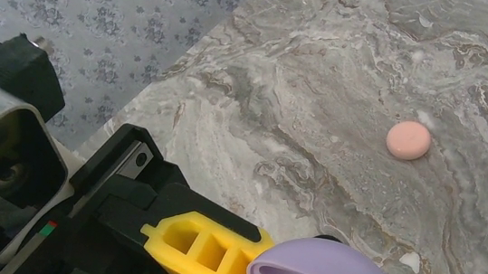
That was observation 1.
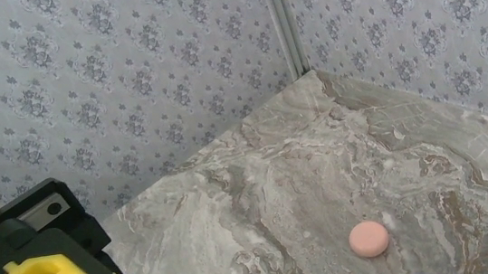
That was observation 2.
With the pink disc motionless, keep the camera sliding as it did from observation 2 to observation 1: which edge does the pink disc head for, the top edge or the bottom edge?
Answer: The top edge.
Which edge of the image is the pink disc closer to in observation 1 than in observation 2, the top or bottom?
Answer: Top.
